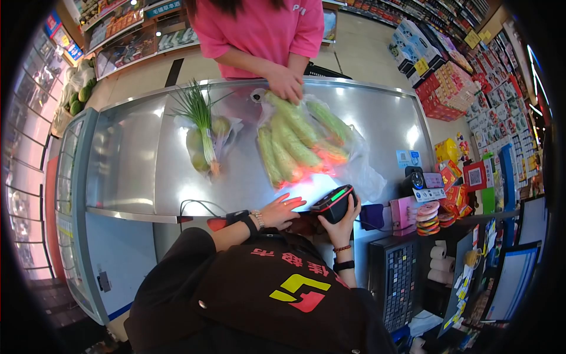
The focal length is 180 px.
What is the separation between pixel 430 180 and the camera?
563mm

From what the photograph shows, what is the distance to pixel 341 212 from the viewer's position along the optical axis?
0.48 metres

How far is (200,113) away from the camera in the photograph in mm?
546

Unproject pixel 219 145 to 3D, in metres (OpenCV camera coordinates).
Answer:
(-0.204, -0.072, 0.570)

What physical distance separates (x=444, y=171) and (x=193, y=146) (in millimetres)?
1057

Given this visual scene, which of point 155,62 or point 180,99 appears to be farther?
point 155,62

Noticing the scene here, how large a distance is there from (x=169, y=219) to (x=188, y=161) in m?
0.22

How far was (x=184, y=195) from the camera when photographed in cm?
56.0

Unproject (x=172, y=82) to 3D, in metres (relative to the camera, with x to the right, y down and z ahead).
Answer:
(-1.188, -0.929, 1.571)

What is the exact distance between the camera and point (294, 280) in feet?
0.77

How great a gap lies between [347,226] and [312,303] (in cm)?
31.1

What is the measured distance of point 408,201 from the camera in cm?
55.9

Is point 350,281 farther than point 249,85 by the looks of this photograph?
No

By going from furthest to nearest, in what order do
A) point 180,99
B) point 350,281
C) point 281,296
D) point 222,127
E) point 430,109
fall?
point 430,109
point 180,99
point 222,127
point 350,281
point 281,296

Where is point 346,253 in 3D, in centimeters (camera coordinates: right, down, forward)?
(18.7, 24.5, 45.4)

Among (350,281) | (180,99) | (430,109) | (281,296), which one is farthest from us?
(430,109)

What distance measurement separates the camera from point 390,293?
413 mm

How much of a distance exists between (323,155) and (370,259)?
1.383 feet

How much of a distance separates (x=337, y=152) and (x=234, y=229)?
0.40 meters

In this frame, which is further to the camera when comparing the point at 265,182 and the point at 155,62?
the point at 155,62

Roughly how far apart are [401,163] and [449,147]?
1.172ft

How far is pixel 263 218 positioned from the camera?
0.51 meters

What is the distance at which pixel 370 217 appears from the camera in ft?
1.84
